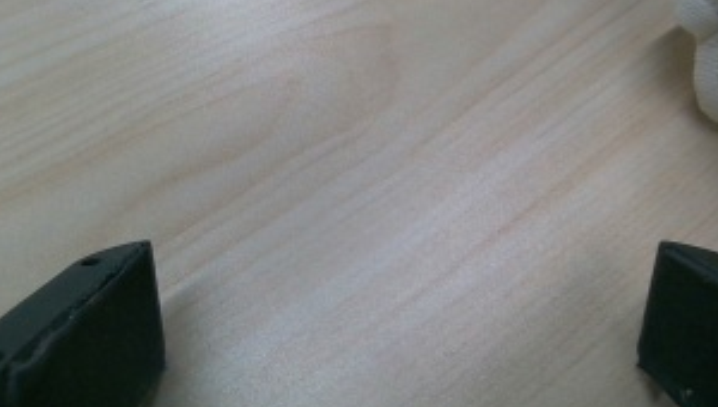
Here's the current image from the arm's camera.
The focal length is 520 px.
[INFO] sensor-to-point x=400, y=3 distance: 6.1 inches
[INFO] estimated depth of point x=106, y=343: 2.8 inches
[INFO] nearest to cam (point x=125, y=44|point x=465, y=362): point x=465, y=362
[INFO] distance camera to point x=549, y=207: 4.8 inches
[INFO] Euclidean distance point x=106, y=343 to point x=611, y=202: 4.3 inches
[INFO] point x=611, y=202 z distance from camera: 4.9 inches
